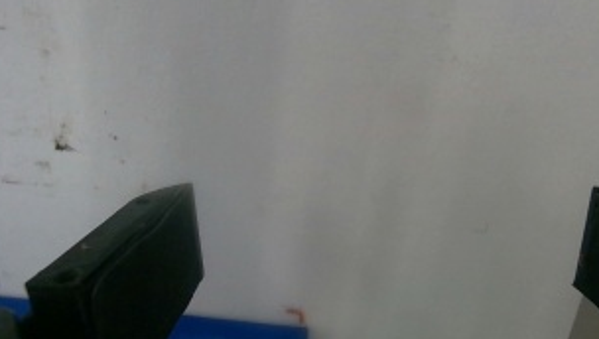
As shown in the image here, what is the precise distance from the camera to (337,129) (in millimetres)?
187

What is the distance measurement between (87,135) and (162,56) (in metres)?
0.051

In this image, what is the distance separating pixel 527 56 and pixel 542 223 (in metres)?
0.079

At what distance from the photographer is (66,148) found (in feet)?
0.666

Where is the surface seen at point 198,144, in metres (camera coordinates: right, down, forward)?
(-0.044, -0.011, 0.196)

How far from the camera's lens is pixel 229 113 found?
7.47 inches

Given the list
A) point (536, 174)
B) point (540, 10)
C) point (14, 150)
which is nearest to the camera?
point (540, 10)

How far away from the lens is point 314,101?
0.605 ft

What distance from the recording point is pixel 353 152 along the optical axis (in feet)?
0.622

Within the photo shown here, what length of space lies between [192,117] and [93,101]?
4.3 centimetres

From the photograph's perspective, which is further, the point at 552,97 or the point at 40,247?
the point at 40,247

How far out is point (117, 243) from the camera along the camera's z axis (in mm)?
72

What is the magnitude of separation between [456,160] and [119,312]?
0.511 ft

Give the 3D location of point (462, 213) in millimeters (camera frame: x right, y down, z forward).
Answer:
(76, 21, 194)

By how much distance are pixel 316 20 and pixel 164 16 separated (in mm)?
61

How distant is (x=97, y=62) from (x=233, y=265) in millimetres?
108

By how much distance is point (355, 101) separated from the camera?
18.2 cm

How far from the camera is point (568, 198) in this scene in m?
0.187

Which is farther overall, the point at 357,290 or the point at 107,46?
the point at 357,290

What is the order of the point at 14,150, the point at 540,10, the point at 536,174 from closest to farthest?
the point at 540,10, the point at 536,174, the point at 14,150

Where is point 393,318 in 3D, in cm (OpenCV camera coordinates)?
(4.8, 7.7, 21.5)

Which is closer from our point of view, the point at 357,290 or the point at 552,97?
the point at 552,97

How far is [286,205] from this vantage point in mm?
201
